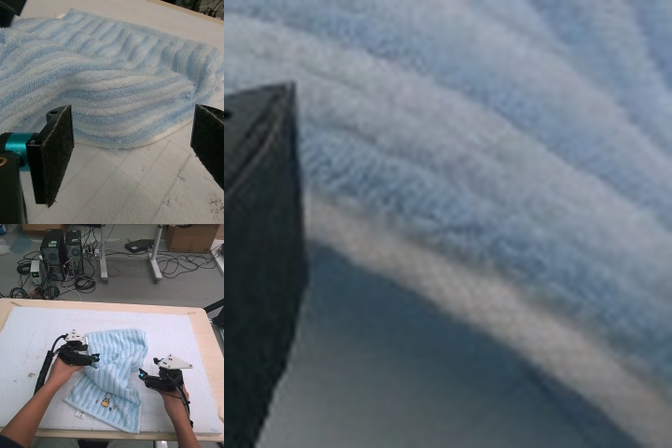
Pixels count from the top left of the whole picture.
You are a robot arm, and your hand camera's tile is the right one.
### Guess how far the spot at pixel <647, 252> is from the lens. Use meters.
0.127 m.

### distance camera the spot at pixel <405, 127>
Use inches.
5.3 in.

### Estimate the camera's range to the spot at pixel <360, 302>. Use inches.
5.3 in.

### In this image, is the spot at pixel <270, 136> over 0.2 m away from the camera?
No.

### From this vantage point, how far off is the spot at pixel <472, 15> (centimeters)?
15.8 cm.

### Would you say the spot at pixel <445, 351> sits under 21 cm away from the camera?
Yes.

